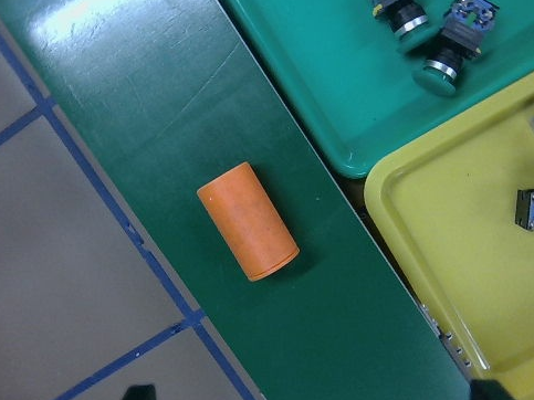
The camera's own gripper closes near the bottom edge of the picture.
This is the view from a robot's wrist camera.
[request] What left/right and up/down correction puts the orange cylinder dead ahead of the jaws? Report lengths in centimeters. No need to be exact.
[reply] Shift it 4 centimetres left and 4 centimetres up.
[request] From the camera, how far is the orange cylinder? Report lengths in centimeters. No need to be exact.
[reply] Roughly 38 centimetres from the viewpoint.
